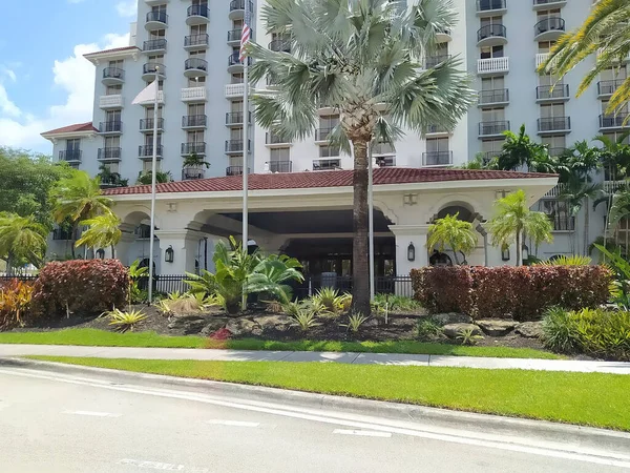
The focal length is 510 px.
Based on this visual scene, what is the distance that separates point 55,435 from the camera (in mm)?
5840

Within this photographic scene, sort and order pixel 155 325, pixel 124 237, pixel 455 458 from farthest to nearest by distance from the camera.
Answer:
pixel 124 237
pixel 155 325
pixel 455 458

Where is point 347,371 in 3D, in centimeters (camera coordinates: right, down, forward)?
(54, 229, 858)

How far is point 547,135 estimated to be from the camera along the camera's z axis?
41.2 meters

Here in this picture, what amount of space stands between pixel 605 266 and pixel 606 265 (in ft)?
1.29

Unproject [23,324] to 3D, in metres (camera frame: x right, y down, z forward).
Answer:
(-8.89, 2.68, 15.45)

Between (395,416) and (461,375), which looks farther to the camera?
(461,375)

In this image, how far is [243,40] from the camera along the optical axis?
1542 cm

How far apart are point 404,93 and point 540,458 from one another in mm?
9965

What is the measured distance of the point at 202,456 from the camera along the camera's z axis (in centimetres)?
518

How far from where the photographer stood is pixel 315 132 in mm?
42125

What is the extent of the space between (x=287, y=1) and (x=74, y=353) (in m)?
10.2

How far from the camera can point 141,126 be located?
164ft

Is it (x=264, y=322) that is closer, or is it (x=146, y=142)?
(x=264, y=322)

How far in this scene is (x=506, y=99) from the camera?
138ft

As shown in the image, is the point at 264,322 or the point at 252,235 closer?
the point at 264,322

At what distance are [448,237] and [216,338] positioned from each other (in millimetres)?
8143

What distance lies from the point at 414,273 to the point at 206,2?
46604 mm

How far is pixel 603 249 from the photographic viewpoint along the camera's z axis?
1234cm

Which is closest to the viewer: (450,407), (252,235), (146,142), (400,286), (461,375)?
(450,407)

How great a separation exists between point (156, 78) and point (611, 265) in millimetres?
15540

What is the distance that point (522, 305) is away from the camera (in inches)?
517

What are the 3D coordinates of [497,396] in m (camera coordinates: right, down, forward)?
(2.45, 2.15, 6.81)
